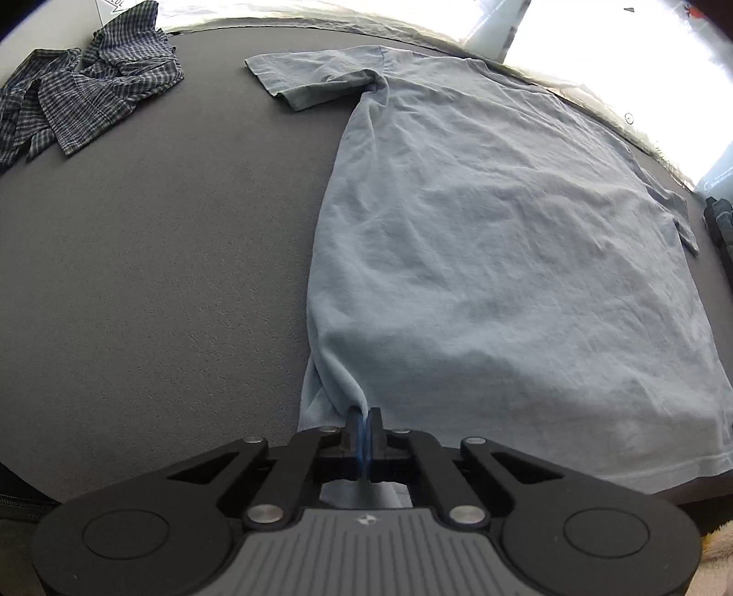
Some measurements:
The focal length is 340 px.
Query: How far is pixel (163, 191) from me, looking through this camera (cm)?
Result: 22.1
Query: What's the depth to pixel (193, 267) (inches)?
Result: 7.7
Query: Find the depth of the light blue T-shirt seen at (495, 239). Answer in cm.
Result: 24.0
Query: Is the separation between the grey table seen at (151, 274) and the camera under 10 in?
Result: yes
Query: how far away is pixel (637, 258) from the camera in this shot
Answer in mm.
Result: 281
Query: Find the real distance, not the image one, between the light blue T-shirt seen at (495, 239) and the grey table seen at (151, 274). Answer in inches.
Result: 9.7
